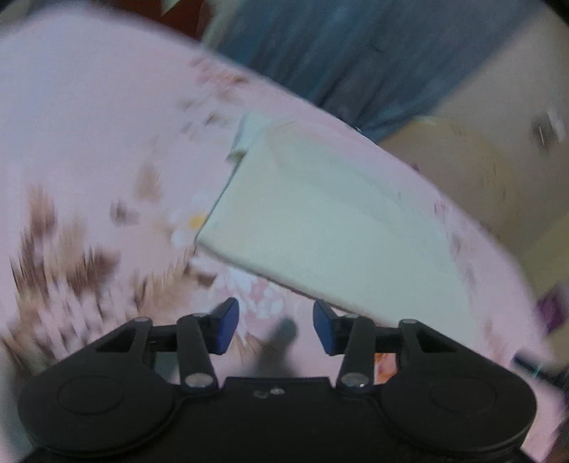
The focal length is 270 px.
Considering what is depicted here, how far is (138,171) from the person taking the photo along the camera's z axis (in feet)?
0.60

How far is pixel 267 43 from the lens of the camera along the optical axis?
3.985ft

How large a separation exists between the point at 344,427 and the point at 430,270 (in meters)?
0.35

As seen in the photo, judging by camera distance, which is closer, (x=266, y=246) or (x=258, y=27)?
(x=266, y=246)

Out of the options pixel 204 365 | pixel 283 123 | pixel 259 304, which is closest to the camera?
pixel 204 365

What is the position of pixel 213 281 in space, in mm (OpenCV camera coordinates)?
(-41, 25, 159)

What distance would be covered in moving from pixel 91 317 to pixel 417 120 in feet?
5.97

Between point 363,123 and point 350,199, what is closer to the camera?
point 350,199

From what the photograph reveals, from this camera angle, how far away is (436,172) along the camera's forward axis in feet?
5.28

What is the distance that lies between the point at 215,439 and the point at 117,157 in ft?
0.70

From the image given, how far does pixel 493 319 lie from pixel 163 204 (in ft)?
1.86

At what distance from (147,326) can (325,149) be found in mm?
376

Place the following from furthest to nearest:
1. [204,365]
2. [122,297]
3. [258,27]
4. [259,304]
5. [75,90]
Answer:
1. [258,27]
2. [75,90]
3. [259,304]
4. [122,297]
5. [204,365]

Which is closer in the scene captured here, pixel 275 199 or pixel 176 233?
pixel 176 233

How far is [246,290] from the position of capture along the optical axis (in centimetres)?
16.7

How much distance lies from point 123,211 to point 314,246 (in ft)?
0.52

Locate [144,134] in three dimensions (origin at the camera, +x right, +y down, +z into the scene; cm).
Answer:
(-12.8, -10.2, 21.4)

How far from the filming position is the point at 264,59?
50.60 inches

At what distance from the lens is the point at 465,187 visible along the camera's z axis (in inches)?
64.06

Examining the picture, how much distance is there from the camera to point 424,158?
156.7cm

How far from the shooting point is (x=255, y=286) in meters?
0.17

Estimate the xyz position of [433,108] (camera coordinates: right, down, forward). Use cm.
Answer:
(100.0, -85.6, 133.5)

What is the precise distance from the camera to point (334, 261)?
0.761 feet
